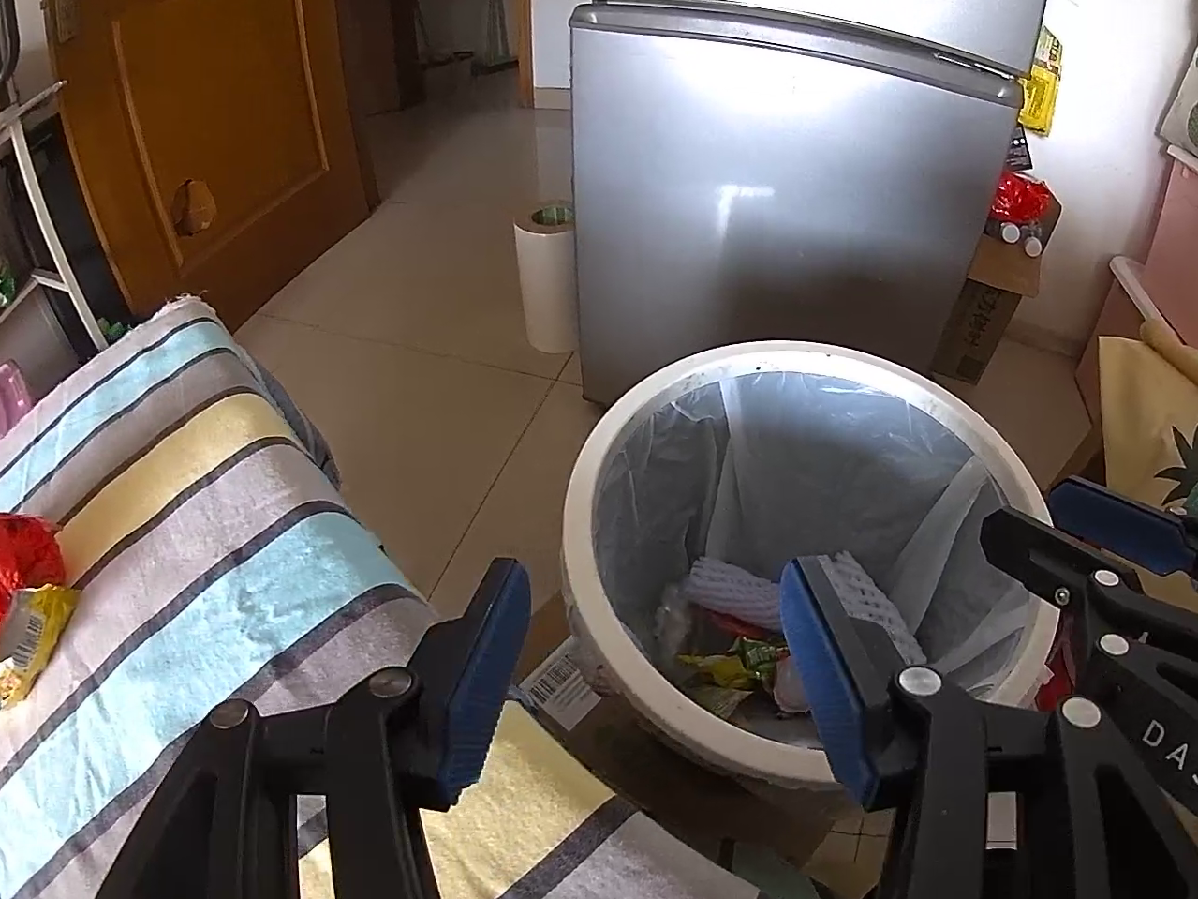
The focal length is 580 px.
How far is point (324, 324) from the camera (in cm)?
108.7
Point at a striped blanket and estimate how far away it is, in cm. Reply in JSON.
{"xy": [221, 565], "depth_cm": 16.5}
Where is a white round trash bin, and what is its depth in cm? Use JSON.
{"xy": [751, 456], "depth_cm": 35.6}
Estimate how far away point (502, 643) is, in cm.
9.6
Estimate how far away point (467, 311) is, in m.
1.125
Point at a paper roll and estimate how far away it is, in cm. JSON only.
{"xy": [543, 231], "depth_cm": 86.8}
